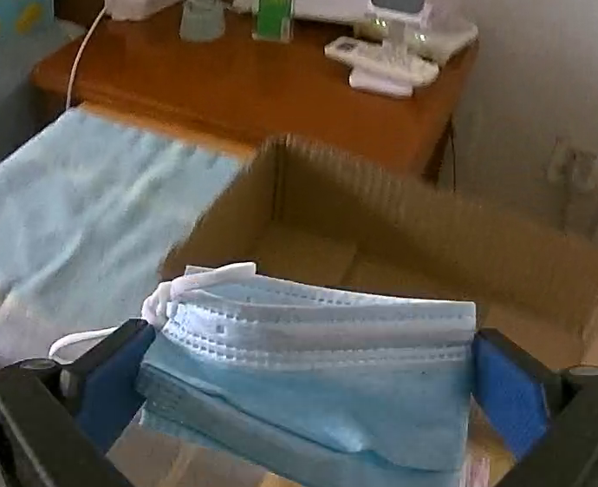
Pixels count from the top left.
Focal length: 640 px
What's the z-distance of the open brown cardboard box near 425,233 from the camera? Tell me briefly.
Close to 38.6 centimeters.

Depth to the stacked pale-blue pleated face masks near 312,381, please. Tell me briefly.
12.4 centimeters or so.

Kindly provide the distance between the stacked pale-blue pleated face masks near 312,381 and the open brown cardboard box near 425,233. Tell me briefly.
About 27.4 centimeters.

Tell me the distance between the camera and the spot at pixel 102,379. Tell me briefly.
Looks like 11.2 centimeters.

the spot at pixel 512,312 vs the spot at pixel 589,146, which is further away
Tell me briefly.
the spot at pixel 589,146

